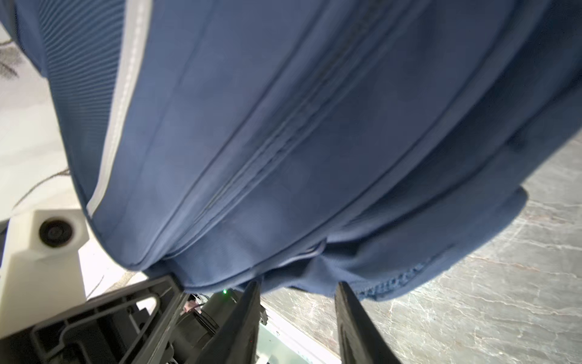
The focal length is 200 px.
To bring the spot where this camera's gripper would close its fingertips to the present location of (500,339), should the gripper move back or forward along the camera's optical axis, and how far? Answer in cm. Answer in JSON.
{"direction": "forward", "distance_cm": 4.9}

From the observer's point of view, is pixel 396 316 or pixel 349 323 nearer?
pixel 349 323

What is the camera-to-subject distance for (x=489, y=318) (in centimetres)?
14.0

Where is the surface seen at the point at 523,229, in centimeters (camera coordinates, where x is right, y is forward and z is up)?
(11.5, 10.1, -2.3)

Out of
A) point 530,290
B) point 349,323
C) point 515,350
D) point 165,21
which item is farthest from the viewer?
point 515,350

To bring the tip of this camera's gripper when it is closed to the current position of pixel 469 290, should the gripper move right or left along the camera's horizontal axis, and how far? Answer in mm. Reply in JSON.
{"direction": "right", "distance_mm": 118}

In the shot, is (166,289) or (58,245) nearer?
(166,289)

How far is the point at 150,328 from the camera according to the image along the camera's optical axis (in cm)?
12.6

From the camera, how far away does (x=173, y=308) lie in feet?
0.420

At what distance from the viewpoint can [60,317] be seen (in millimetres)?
120

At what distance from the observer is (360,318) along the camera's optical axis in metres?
0.073

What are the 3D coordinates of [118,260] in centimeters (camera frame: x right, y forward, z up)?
(-10.7, 12.5, -4.7)

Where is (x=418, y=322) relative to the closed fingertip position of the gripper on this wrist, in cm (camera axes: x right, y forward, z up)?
(11.2, 8.7, -6.9)

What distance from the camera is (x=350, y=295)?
8.5 cm

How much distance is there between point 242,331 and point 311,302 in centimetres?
24.6

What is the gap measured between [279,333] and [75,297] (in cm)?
41.6

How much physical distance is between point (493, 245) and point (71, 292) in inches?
11.16

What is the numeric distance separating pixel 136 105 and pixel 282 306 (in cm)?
37.6

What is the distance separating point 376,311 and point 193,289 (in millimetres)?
178

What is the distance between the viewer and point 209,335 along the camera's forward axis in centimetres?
42.5

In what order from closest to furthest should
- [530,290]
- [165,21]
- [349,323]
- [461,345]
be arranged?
1. [165,21]
2. [349,323]
3. [530,290]
4. [461,345]

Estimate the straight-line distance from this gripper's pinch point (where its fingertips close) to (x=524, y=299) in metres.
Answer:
0.139

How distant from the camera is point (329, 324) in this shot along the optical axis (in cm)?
29.1

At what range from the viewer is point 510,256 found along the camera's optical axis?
111mm

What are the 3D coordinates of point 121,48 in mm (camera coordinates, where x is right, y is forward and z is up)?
(-51, 61, 36)

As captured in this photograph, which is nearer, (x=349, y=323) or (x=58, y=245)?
(x=349, y=323)
